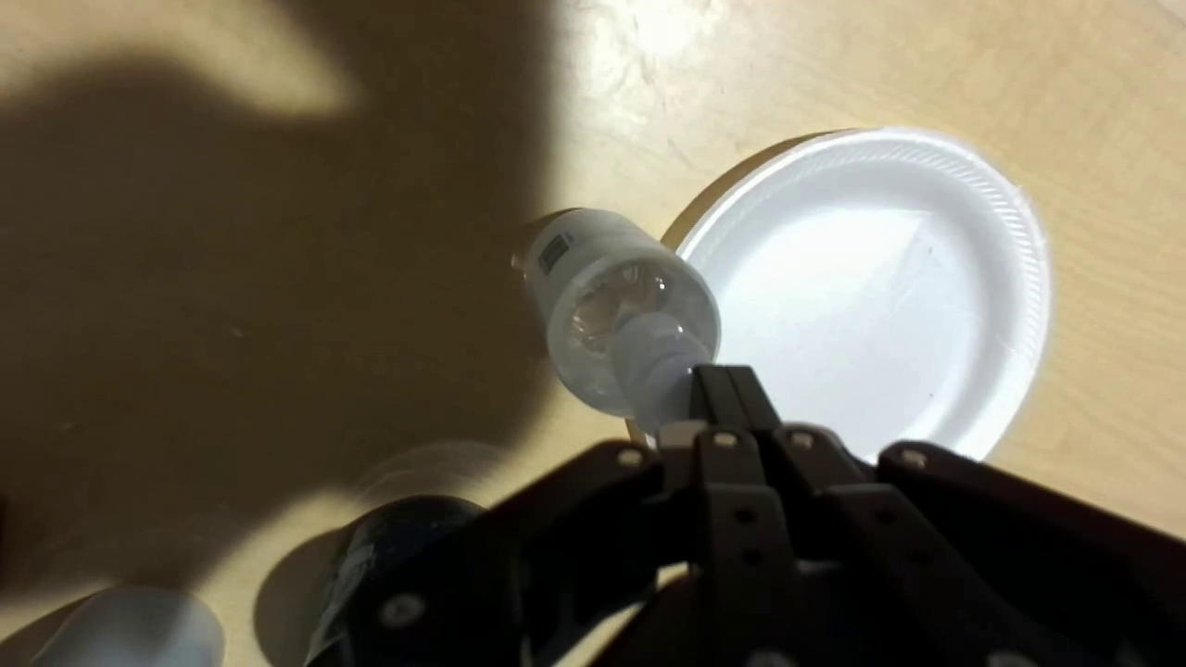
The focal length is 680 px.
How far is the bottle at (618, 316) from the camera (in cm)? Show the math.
Real size: about 5.4 cm
Endpoints: (567, 388), (667, 249)
Apparent size = sqrt((667 - 567)^2 + (388 - 249)^2) = 171 px
Distance = focal length * real size / apparent size = 680 * 5.4 / 171 = 21.5 cm
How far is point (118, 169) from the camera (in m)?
0.258
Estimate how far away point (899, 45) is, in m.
0.307
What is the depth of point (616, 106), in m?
0.289
